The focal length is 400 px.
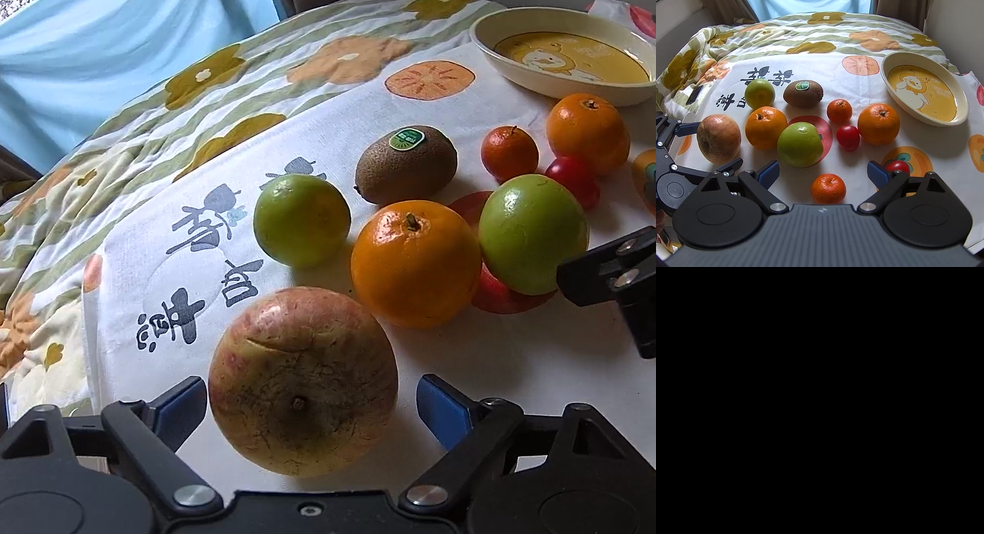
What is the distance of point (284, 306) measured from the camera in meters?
0.121

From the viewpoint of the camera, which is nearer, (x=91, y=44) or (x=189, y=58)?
(x=91, y=44)

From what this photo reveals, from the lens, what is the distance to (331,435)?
114 millimetres

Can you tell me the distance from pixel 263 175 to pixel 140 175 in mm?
636

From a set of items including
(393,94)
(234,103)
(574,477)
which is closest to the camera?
(574,477)

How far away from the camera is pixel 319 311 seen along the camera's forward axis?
0.390ft

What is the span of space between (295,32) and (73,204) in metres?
0.776

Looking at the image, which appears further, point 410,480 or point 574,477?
point 410,480

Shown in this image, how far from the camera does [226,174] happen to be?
0.323 meters

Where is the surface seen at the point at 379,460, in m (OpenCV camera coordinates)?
(0.023, 0.082, 0.152)

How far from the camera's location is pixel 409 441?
6.07 inches

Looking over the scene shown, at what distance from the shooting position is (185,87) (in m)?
1.023

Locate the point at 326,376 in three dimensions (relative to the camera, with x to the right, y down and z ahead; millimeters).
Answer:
(0, 32, 112)

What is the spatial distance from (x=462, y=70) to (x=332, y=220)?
238 mm

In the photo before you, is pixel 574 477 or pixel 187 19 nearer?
pixel 574 477

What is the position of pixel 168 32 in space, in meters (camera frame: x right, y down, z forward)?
(-0.595, -0.910, 1.228)

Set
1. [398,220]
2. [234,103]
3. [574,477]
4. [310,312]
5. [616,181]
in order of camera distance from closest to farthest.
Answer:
1. [574,477]
2. [310,312]
3. [398,220]
4. [616,181]
5. [234,103]

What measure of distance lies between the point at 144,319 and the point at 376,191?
17.3 cm

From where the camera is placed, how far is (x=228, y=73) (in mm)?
977

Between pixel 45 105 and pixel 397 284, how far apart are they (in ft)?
5.319

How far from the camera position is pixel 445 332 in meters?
0.180

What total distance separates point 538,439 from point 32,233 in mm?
1090

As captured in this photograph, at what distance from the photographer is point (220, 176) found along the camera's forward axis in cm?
32.4
